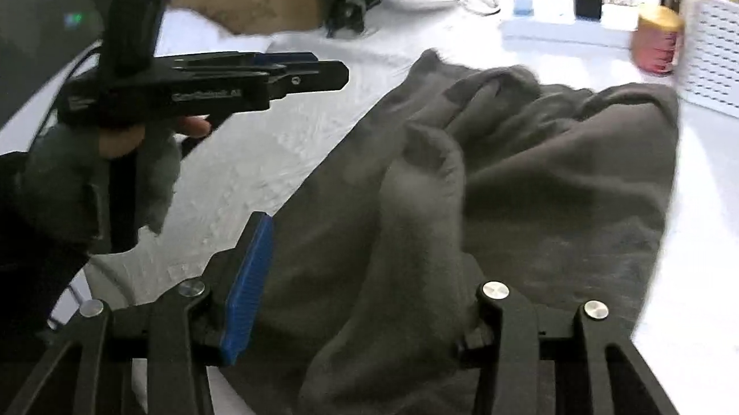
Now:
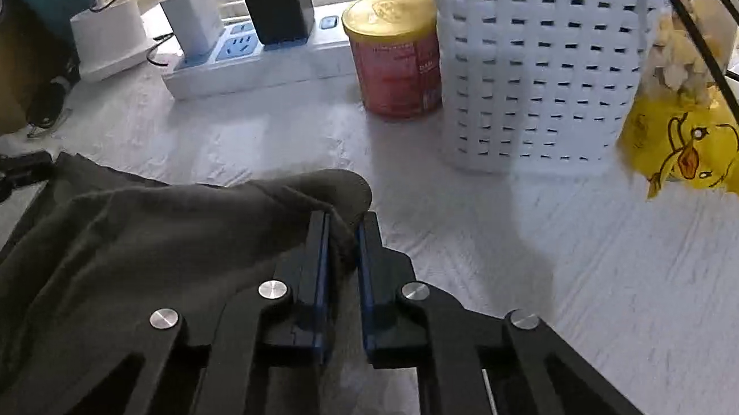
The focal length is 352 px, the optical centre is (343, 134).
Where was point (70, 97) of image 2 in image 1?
[369, 17]
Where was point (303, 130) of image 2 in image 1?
[607, 69]
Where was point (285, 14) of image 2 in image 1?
[594, 2]
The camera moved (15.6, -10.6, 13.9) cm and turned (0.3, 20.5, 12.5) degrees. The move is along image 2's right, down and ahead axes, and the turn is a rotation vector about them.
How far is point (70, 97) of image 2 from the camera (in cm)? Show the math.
In image 1: (369, 17)
Lens distortion: too large to triangulate
Depth ≈ 32.9 cm
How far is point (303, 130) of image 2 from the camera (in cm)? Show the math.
In image 1: (607, 69)
Lens distortion: too large to triangulate
Depth ≈ 20.9 cm
